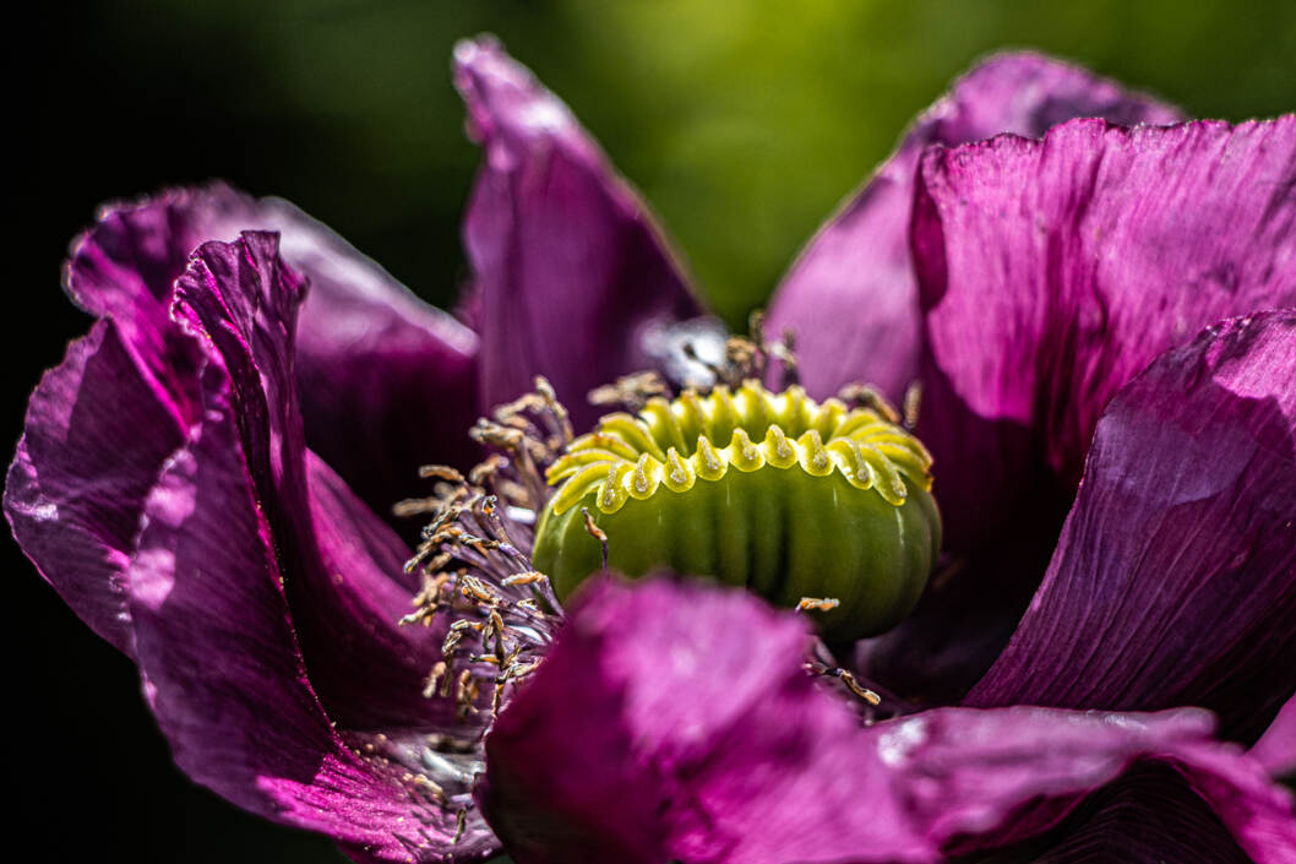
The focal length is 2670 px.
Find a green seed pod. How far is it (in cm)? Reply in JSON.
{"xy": [751, 501], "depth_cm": 15.5}
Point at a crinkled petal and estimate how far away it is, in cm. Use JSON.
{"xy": [260, 668], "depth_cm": 14.1}
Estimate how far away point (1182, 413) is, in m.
0.14
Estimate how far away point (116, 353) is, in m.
0.15
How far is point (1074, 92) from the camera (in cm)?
17.7
